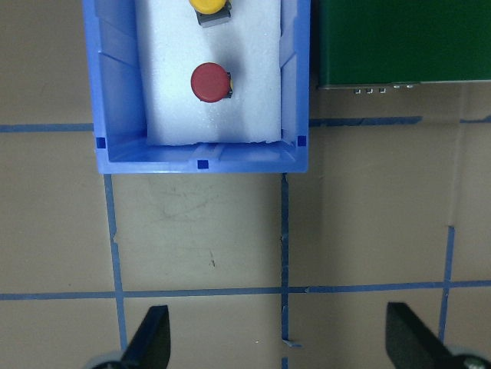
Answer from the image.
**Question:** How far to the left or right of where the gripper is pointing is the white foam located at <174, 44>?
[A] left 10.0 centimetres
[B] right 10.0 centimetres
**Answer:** A

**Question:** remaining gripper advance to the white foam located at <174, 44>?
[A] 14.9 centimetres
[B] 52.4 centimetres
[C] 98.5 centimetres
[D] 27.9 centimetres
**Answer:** D

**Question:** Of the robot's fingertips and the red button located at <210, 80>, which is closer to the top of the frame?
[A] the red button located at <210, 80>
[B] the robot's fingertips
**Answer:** A

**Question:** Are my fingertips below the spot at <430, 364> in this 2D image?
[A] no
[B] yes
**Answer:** A

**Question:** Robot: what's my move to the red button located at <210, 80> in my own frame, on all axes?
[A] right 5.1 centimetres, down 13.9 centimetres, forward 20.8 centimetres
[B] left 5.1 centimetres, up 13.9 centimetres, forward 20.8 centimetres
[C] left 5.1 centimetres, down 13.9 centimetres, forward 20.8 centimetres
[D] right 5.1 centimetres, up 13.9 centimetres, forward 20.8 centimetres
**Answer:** B

